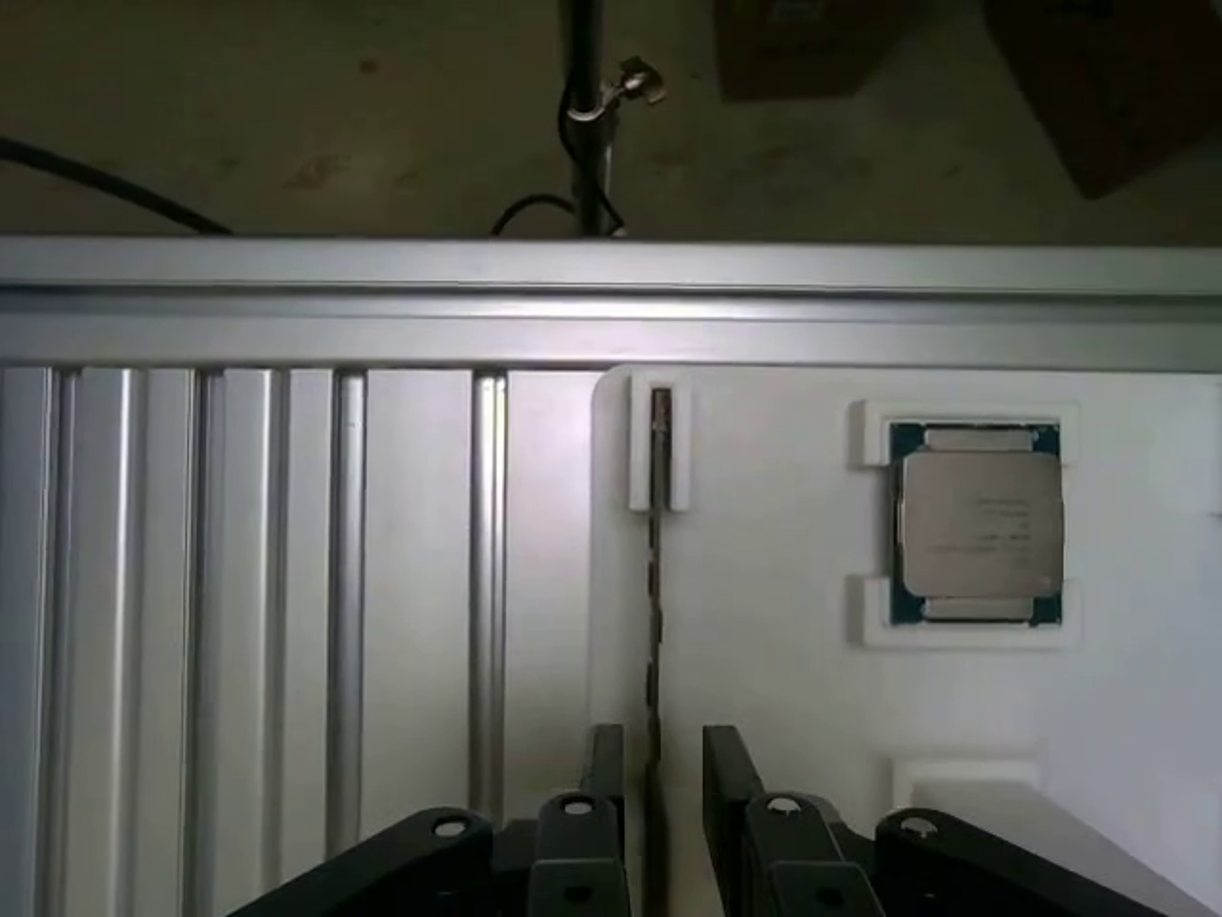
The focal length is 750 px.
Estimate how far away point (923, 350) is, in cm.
21.3
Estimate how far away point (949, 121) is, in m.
1.113
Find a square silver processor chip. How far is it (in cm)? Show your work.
Pixel: (982, 514)
Opposite edges: (898, 533), (1062, 533)
Size in pixels = 1062 - 898 = 164 px
Actual size ≈ 4.3 cm
Depth = focal length × actual size / size in pixels = 750 × 4.3 / 164 = 19.7 cm
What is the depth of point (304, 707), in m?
0.209
